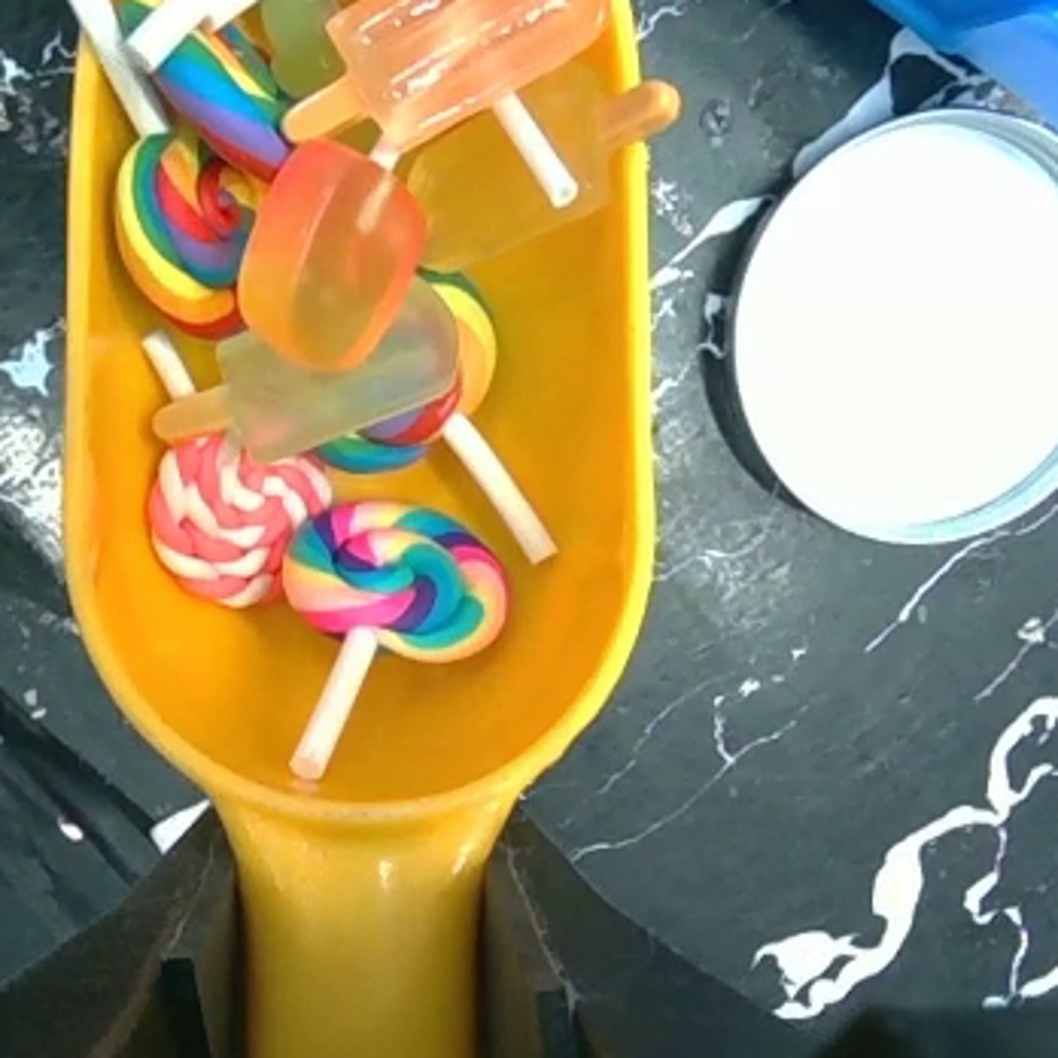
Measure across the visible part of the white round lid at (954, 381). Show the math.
True size ≈ 8.4 cm
Edges: (840, 151), (1020, 512)
Size in the image = √((1020 − 840)² + (512 − 151)²) = 403 px
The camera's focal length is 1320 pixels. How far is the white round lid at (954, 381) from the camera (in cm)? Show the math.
Distance = focal length × true size ÷ size in the image = 1320 × 8.4 ÷ 403 = 27.5 cm
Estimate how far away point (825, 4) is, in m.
0.256
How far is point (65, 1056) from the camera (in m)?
0.078
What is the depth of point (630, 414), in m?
0.134
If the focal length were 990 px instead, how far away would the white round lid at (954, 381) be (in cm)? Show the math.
Distance = focal length × true size ÷ size in the image = 990 × 8.4 ÷ 403 = 20.6 cm
